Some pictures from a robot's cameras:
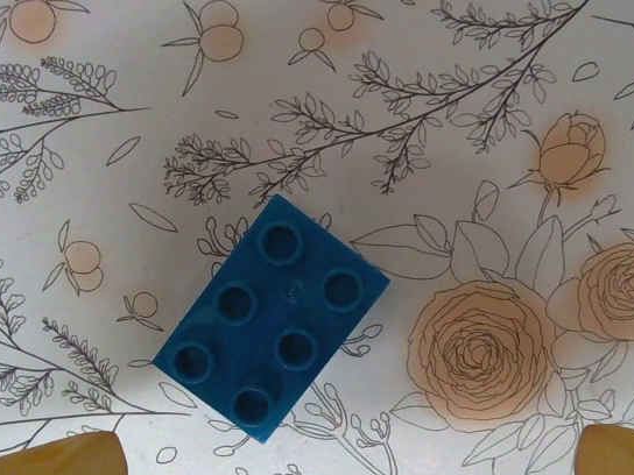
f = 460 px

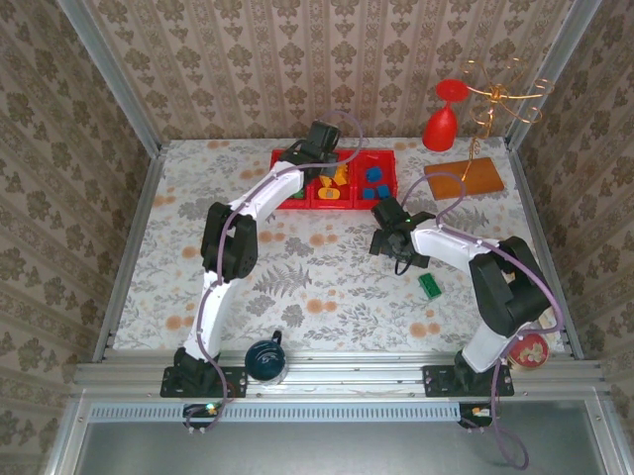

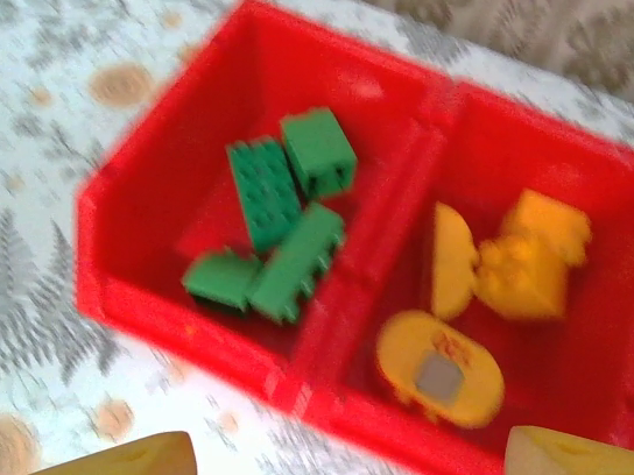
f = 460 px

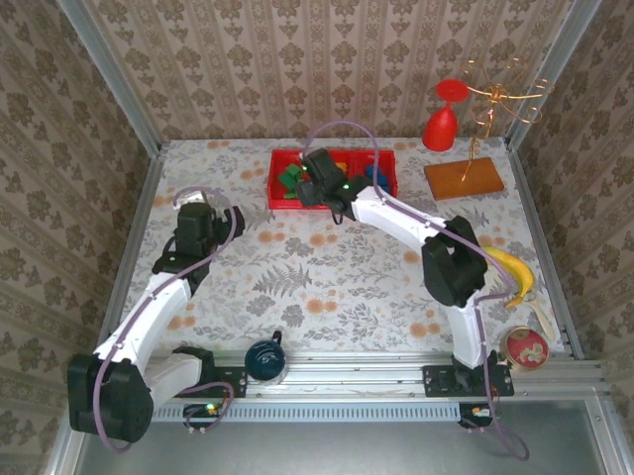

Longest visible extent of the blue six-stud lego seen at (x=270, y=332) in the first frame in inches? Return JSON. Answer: {"answer_in": 1.8}
